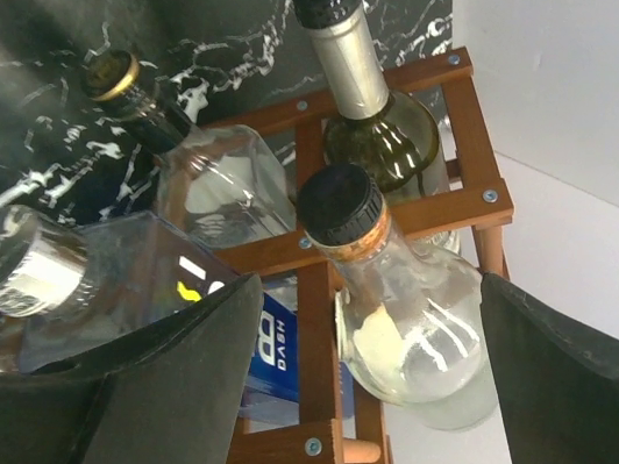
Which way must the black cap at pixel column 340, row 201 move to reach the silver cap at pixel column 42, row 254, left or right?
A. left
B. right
A. left
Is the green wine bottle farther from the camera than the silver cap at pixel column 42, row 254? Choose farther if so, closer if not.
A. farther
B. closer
A. farther
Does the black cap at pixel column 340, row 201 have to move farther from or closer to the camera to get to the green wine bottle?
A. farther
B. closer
A. farther
